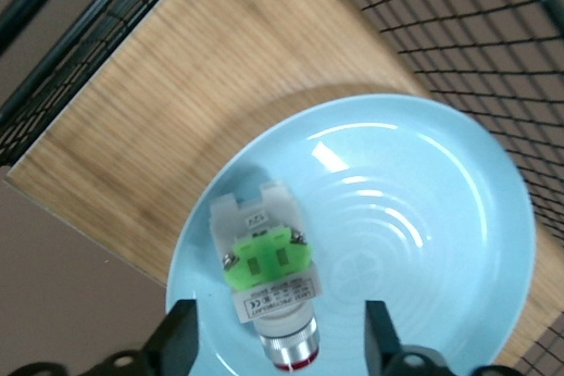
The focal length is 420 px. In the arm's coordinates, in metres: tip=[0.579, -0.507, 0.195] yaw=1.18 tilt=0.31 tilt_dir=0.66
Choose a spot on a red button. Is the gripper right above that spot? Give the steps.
Red button: pixel (265, 273)
Spot straight below the gripper: (277, 325)
Offset right in the image ~ -0.003 m
Offset up in the image ~ 0.024 m
Image right, in the arm's axes = (cos(yaw), sin(yaw)) = (cos(1.18), sin(1.18)) = (0.381, 0.925)
Image up, in the arm's axes = (-sin(yaw), cos(yaw)) = (-0.925, 0.381)
Move = offset right * image right + offset up * image up = -0.003 * (0.381, 0.925) + 0.024 * (-0.925, 0.381) = (-0.023, 0.006) m
Target = tip + move = (0.579, -0.507) + (-0.023, 0.006) = (0.556, -0.501) m
Distance to move = sqrt((-0.023)**2 + 0.006**2) = 0.024 m
Lined up (within 0.02 m)? 0.024 >= 0.02, so no
